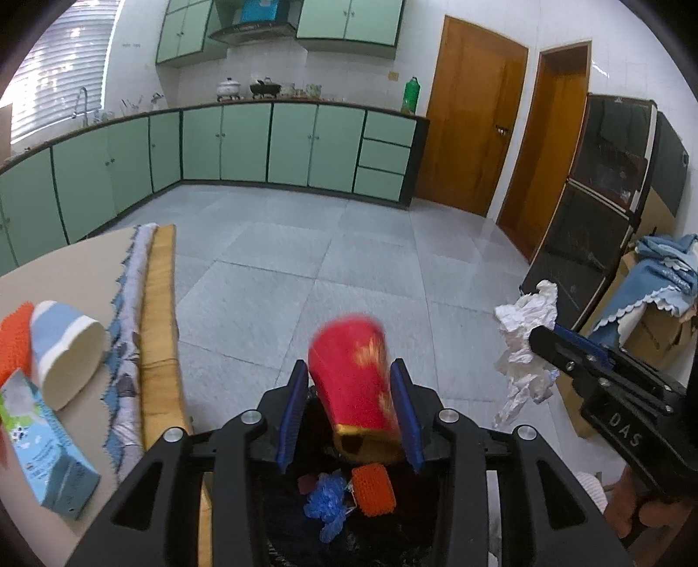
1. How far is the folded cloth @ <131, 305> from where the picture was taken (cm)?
18.8
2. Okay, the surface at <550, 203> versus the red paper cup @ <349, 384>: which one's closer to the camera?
red paper cup @ <349, 384>
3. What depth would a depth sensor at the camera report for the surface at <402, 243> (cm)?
151.6
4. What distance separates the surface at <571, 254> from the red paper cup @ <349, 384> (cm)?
125.9
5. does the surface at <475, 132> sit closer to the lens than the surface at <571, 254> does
No
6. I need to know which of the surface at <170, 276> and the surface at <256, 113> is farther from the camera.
surface at <256, 113>
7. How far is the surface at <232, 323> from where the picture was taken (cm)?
85.5
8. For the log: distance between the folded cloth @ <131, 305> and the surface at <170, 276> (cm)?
7.5
